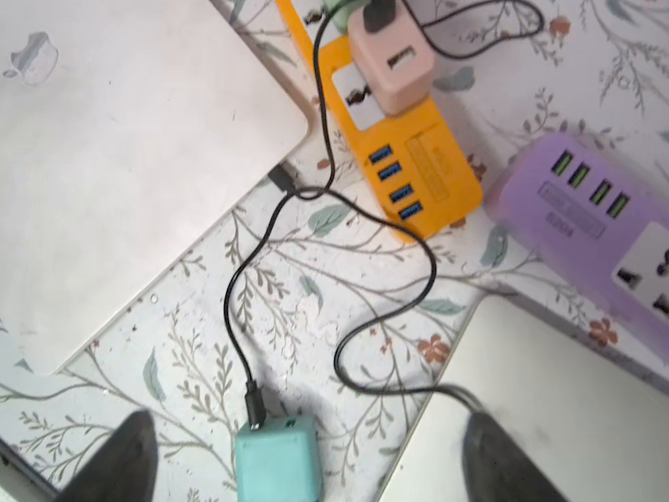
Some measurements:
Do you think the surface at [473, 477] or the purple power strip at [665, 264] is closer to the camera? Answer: The surface at [473, 477] is in front.
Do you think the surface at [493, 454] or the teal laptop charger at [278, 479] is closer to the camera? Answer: The surface at [493, 454] is in front.
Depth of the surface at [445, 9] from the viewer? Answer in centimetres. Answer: The surface at [445, 9] sits about 26.4 cm away.
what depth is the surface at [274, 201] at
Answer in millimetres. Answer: Roughly 273 mm from the viewpoint.
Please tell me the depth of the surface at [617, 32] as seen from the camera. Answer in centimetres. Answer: About 25.7 cm.
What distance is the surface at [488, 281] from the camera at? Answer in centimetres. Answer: 26.5 cm from the camera.
